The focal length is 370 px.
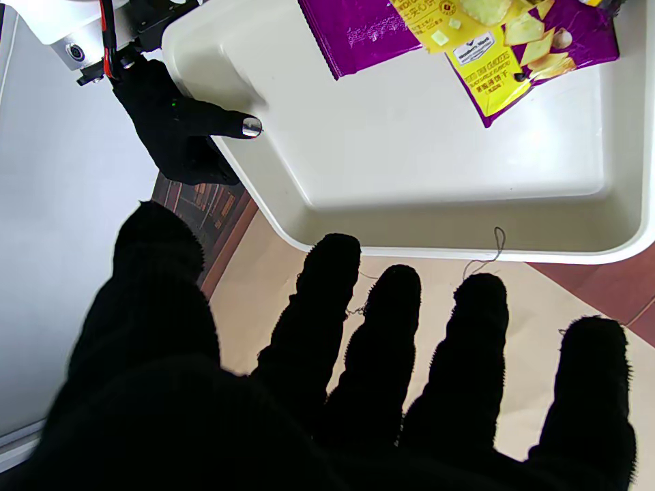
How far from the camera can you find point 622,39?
18.5 centimetres

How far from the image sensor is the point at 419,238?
1.048 feet

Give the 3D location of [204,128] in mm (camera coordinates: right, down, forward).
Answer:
(-96, -91, 286)

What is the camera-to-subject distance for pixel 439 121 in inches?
10.74

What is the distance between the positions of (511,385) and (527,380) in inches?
1.35

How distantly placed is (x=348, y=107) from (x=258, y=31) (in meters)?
0.086

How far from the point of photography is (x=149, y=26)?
26.1 cm

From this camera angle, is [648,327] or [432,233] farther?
[648,327]

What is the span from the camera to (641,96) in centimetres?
18.9

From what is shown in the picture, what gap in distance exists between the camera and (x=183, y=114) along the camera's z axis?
0.906ft

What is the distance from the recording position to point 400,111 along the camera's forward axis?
0.915 feet

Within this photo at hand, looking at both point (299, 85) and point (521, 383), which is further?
point (521, 383)

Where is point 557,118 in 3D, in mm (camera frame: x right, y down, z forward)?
(146, -80, 244)

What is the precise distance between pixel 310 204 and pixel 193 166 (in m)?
0.124

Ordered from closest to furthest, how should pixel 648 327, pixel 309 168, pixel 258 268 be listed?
pixel 309 168
pixel 648 327
pixel 258 268

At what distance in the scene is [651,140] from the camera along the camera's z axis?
19.7 cm

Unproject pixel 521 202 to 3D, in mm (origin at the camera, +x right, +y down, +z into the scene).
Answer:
(148, -32, 292)

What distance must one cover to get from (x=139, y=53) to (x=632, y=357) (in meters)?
0.758

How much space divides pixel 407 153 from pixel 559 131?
4.04 inches

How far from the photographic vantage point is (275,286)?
3.509ft

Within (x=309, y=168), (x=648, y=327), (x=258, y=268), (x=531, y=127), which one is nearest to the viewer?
(x=531, y=127)

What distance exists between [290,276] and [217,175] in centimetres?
70.7

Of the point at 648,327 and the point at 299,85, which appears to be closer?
the point at 299,85
